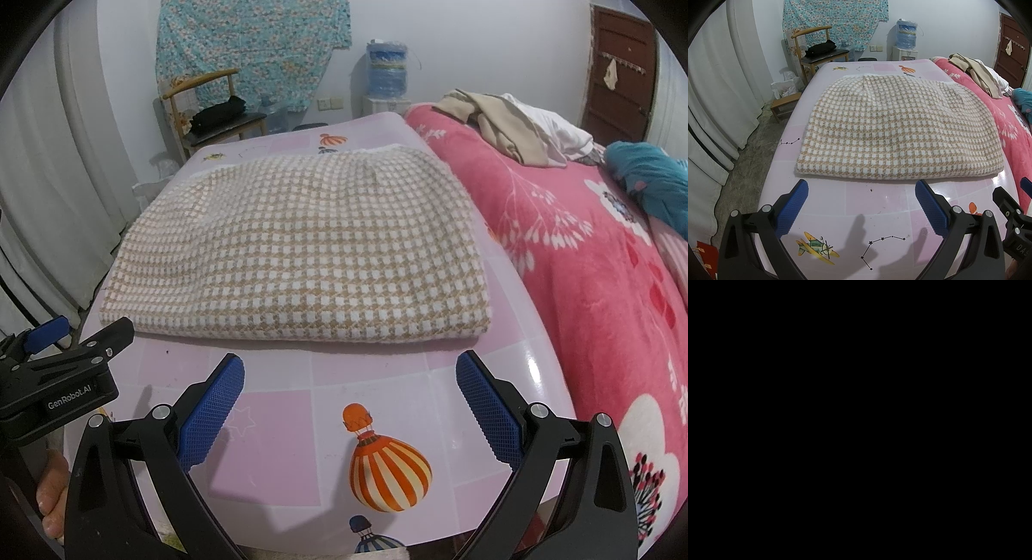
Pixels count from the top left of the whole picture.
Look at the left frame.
* **more distant: the point at (351, 185) or the point at (483, 146):** point at (483, 146)
* **more distant: the point at (205, 99) or the point at (496, 166):** point at (205, 99)
* **more distant: the point at (501, 361) or the point at (209, 103):** point at (209, 103)
* **the point at (205, 210) distance from viewpoint (centimetres):** 30.2
* **3D distance between the point at (205, 99) and the point at (205, 210) (centimetres):** 168.0
